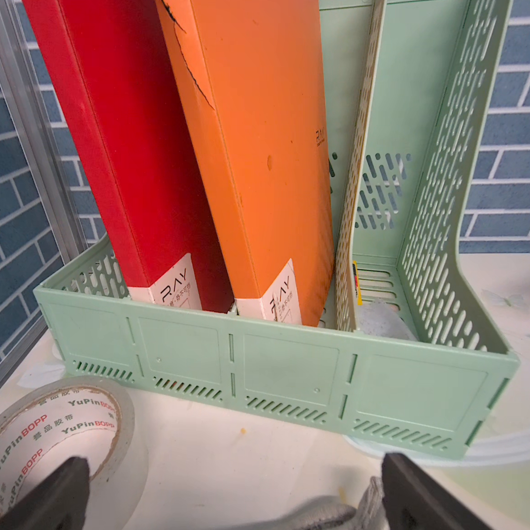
How far the fingers are from the grey cloth at (331, 522) in meters?
Answer: 0.126
With 0.2 metres more along my pointing direction, would I still be short of the tape roll at (73, 417)? Write 1 for yes and 0 for no.
Answer: 0
How far is the tape roll at (73, 417) displaced sideways from the gripper fingers in meters? Positive means right.
Answer: -0.119
